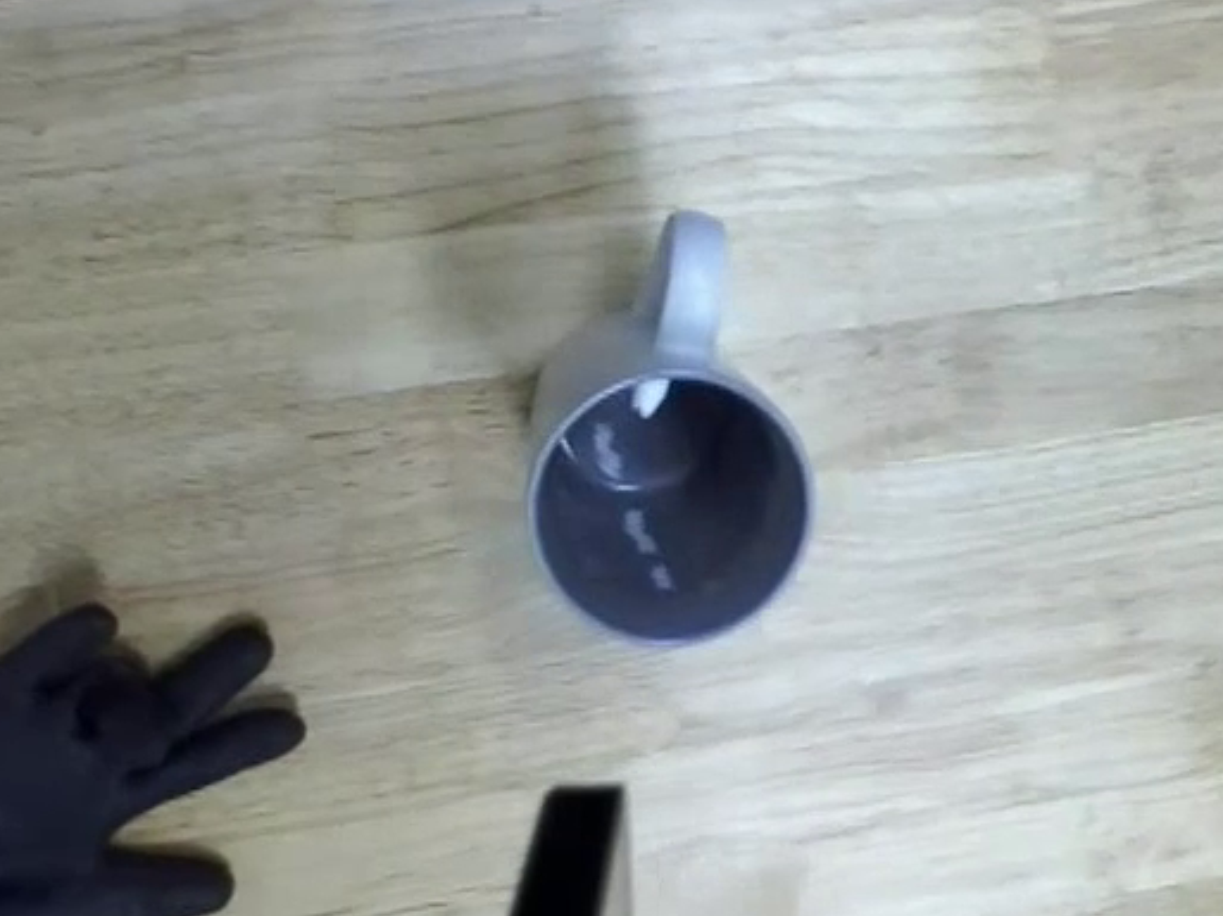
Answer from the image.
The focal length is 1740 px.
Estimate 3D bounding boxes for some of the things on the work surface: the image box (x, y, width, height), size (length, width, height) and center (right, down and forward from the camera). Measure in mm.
1. white mug: [526, 212, 285, 433]; [114, 87, 122]; [8, -13, 564] mm

